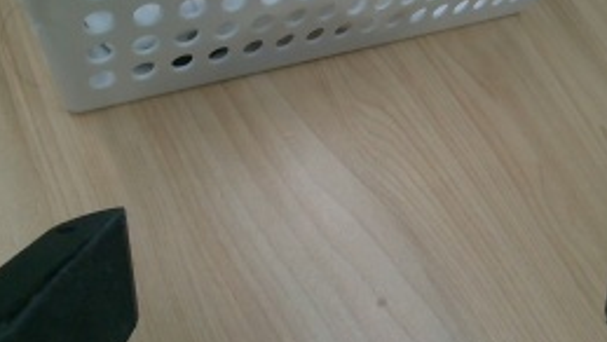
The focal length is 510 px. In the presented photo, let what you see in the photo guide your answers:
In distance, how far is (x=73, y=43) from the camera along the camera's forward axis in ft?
0.52

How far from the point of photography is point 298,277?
7.78 inches

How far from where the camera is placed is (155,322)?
0.18 meters

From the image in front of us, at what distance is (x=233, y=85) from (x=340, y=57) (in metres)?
0.06

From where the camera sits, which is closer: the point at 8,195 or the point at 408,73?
the point at 8,195

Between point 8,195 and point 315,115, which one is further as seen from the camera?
point 315,115

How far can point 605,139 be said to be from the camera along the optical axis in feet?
0.95

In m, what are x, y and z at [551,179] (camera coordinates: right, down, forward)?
(0.131, 0.004, 0.262)

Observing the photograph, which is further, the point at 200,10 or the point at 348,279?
the point at 348,279

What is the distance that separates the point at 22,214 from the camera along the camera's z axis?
0.587 ft

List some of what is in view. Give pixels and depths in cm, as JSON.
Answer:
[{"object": "basket", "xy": [296, 1], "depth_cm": 19.1}]

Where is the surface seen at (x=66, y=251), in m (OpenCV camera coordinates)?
(-0.032, 0.011, 0.071)

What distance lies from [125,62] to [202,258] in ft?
0.25

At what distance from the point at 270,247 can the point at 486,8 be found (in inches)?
7.20

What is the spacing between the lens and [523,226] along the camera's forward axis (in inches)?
9.58

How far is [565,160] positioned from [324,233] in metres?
0.15

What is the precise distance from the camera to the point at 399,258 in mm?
214

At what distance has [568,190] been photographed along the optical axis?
0.26m
